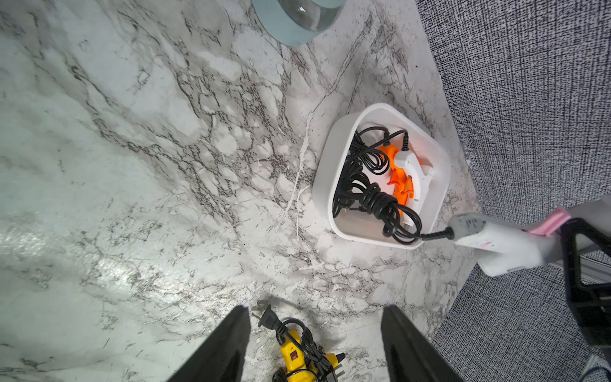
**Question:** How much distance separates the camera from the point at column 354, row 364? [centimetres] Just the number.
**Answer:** 47.2

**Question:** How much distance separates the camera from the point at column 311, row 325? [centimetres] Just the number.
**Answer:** 37.2

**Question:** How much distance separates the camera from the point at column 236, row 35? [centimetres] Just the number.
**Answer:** 21.5

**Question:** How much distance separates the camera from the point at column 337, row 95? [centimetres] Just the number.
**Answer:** 29.1

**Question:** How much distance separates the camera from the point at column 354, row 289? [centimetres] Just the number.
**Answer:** 41.0

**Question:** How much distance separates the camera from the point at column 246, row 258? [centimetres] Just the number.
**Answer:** 27.9

